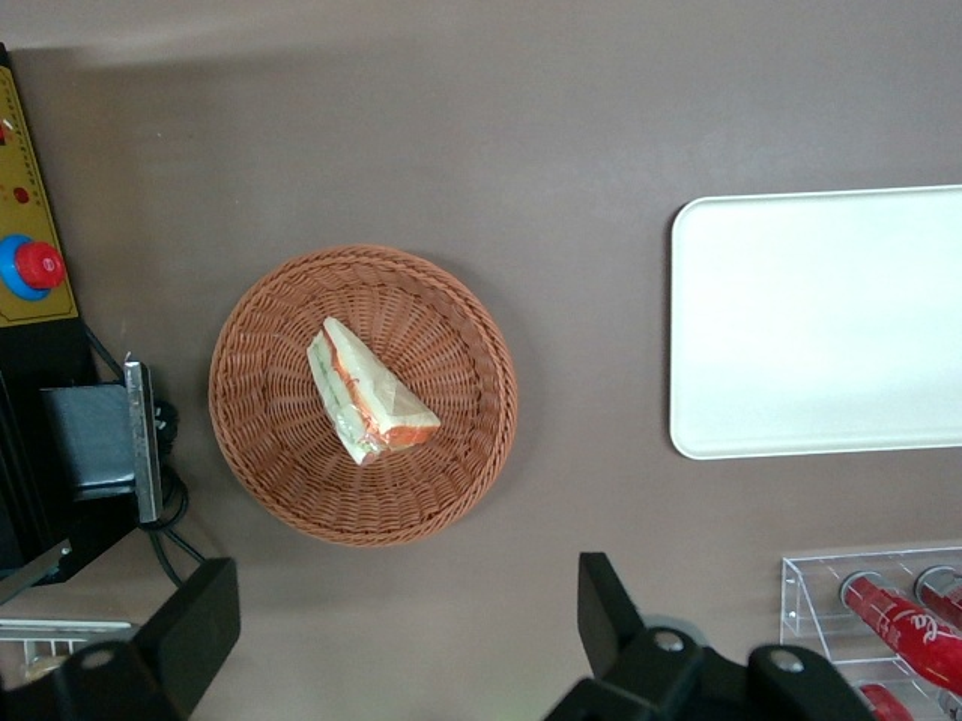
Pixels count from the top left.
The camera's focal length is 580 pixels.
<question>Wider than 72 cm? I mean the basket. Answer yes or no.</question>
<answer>no</answer>
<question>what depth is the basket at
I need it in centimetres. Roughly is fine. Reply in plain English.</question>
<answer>About 59 cm from the camera.</answer>
